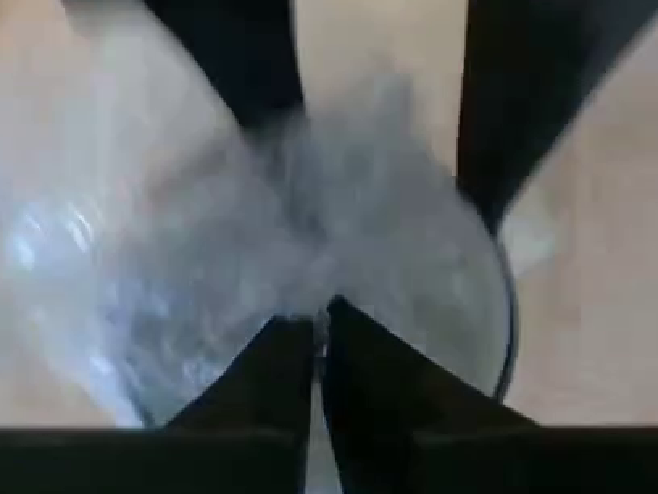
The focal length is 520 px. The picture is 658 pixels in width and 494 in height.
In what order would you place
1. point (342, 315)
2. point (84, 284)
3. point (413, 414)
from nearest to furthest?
point (413, 414) < point (342, 315) < point (84, 284)

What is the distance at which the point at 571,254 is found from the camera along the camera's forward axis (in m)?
0.21

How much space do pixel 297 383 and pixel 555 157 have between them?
187 millimetres

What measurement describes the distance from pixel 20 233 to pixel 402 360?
6.84 inches

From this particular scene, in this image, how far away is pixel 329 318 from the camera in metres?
0.10

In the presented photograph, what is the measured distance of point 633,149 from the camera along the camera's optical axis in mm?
225

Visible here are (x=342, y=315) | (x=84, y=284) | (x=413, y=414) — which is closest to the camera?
(x=413, y=414)

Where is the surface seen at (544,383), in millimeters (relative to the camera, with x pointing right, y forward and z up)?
(79, 204, -50)

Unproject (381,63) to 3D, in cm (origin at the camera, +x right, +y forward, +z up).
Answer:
(2.1, 22.1, 7.7)

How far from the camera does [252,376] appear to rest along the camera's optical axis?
69 mm

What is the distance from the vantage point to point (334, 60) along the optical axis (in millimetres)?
220

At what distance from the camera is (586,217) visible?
21.6 cm

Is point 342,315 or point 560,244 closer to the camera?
point 342,315

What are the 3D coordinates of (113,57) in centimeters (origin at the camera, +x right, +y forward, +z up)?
(-9.0, 20.8, 8.0)

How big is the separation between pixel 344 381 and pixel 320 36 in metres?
0.18

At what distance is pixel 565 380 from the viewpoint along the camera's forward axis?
8.09 inches

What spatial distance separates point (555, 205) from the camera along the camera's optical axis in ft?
0.71

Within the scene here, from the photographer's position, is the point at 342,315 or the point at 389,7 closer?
the point at 342,315

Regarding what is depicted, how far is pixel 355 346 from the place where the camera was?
8.3cm

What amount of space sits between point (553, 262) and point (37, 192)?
0.20 metres

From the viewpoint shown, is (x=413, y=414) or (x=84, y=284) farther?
(x=84, y=284)

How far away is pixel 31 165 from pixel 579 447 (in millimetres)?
214

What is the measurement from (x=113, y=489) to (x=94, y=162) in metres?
0.19
